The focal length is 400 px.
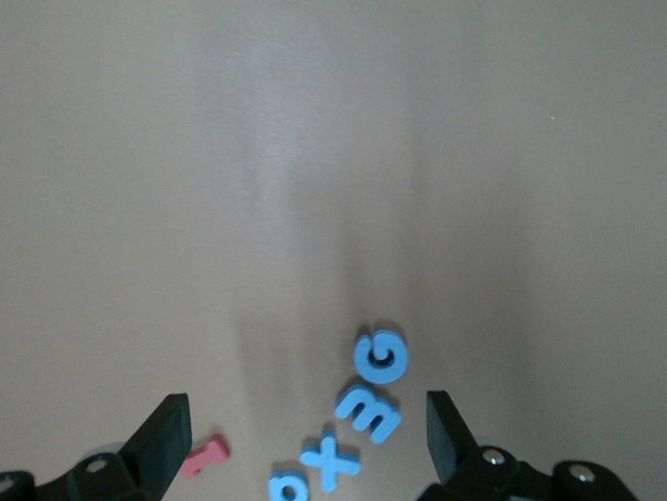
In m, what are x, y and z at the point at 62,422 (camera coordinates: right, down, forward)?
(-0.179, 0.111, 0.260)

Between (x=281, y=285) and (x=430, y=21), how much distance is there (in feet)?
0.556

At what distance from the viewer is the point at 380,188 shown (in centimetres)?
23.2

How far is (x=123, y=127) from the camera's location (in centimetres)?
23.0

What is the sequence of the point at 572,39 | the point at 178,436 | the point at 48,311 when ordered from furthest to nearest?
the point at 48,311, the point at 572,39, the point at 178,436

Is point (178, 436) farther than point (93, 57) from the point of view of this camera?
No

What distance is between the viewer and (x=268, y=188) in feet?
0.766

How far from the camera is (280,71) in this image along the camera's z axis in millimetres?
223

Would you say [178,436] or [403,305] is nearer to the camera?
[178,436]

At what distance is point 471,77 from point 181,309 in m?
0.216

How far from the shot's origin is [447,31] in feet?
0.714

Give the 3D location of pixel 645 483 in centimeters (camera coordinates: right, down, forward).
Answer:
(19.8, 14.7, 25.6)

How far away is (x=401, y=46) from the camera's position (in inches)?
8.64

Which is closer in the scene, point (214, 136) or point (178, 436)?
point (178, 436)

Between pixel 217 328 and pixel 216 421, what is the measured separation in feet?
0.205

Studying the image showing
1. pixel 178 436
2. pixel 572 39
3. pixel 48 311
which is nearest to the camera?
pixel 178 436

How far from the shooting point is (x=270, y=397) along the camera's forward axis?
0.254 meters

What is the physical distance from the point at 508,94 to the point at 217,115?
16.3 centimetres

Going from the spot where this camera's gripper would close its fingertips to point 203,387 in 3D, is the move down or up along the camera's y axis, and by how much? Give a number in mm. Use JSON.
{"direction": "down", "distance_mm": 26}

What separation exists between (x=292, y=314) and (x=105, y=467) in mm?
148

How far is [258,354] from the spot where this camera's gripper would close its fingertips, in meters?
0.094

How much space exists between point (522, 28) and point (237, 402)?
274 millimetres

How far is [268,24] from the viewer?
22.0cm

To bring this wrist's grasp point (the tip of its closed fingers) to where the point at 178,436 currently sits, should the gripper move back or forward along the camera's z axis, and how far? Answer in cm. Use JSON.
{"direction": "back", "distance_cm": 2.6}

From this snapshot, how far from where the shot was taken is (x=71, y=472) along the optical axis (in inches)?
3.99

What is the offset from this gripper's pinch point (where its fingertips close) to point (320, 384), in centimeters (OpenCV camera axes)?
(0.1, 2.3, 8.8)

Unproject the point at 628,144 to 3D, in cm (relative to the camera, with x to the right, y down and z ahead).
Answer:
(16.5, -6.1, 22.5)
